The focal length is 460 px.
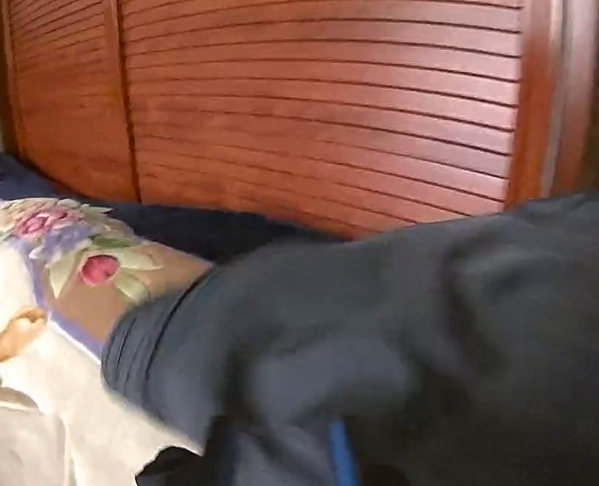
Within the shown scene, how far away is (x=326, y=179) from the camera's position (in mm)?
552

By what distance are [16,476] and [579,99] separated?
564 millimetres

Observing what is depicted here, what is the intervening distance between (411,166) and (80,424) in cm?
40.3

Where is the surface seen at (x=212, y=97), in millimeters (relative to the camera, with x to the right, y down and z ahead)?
(-118, -206, 621)

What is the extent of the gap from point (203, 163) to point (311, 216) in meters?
0.201

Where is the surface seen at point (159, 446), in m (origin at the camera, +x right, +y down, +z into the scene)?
(-0.107, 0.151, 0.316)

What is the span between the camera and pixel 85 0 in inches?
29.31

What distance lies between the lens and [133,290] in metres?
0.439

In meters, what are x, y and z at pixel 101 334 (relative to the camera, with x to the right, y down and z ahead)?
(-0.187, 0.081, 0.405)

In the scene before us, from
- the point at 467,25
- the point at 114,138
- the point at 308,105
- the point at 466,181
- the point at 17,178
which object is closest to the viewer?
the point at 467,25

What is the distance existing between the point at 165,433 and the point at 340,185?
0.339 metres

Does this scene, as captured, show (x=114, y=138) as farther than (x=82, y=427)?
Yes

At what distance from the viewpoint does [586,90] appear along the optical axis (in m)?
0.334

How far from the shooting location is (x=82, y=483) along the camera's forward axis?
0.286 meters

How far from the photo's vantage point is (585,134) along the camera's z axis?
1.150ft

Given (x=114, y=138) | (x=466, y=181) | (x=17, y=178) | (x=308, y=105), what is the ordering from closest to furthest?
1. (x=466, y=181)
2. (x=308, y=105)
3. (x=114, y=138)
4. (x=17, y=178)

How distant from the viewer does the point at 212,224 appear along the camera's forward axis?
1.837 ft

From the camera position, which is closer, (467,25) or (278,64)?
(467,25)

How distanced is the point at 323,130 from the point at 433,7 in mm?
194

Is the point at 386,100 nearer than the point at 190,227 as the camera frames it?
Yes

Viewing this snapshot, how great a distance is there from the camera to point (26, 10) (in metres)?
0.928

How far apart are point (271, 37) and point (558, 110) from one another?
0.335 meters

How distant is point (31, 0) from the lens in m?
0.898
